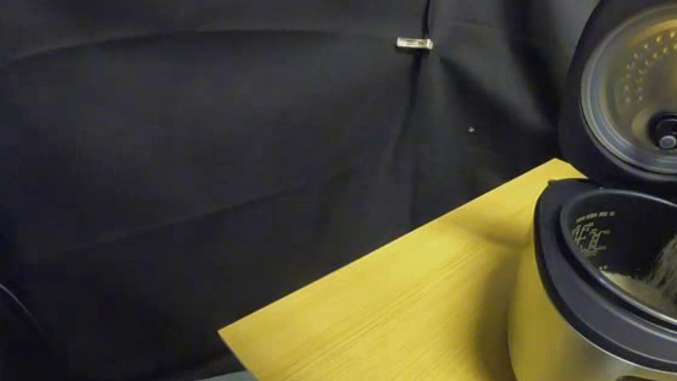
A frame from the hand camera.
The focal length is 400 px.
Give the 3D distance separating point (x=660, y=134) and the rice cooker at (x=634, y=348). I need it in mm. 242 mm
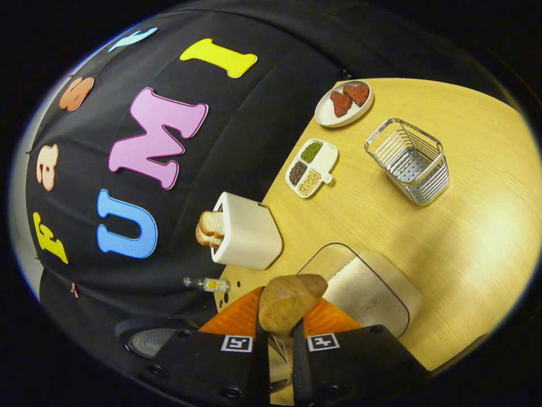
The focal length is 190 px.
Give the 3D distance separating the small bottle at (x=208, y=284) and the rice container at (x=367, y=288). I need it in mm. 594 mm
